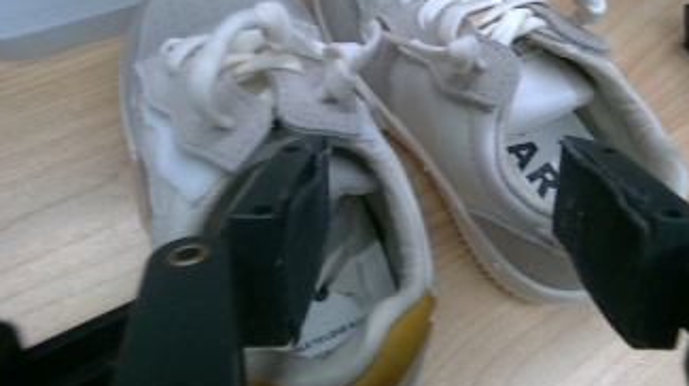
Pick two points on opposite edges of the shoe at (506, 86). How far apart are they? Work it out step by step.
Real span ~ 6.4 cm
Edges: (415, 152), (586, 30)
Apparent span = sqrt((586 - 415)**2 + (152 - 30)**2) = 210 px
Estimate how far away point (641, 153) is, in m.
0.139
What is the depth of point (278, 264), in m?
0.070
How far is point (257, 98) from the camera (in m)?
0.105
